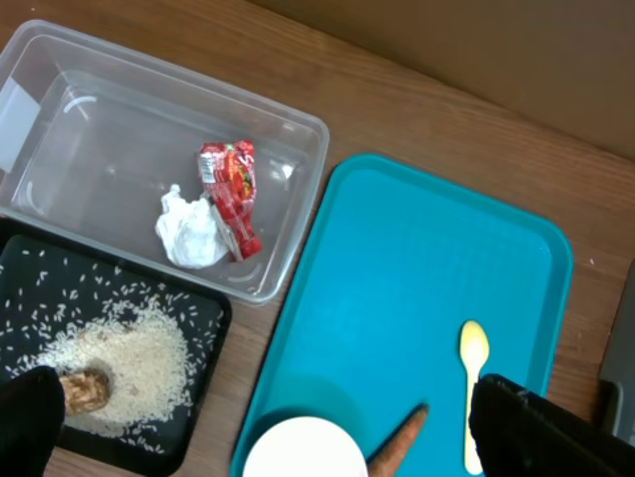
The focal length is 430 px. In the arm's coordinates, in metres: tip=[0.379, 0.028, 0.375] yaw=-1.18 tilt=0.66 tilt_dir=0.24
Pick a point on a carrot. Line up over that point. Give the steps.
Carrot: at (392, 452)
Spot straight below the gripper: (227, 338)
Error right in the picture ~ 0.173 m
Error up in the picture ~ -0.115 m
Picture right, in the arm's axes = (cos(yaw), sin(yaw)) = (cos(-1.18), sin(-1.18)) = (0.381, -0.925)
Picture up, in the arm's axes = (-sin(yaw), cos(yaw)) = (0.925, 0.381)
Move = error right * picture right + error up * picture up = 0.173 * (0.381, -0.925) + (-0.115) * (0.925, 0.381) = (-0.040, -0.204) m
New position = tip + move = (0.379, 0.028) + (-0.040, -0.204) = (0.339, -0.176) m
Distance to move = sqrt((-0.040)**2 + (-0.204)**2) = 0.208 m
Lined up to begin with (within 0.02 m)? 0.208 >= 0.02, so no
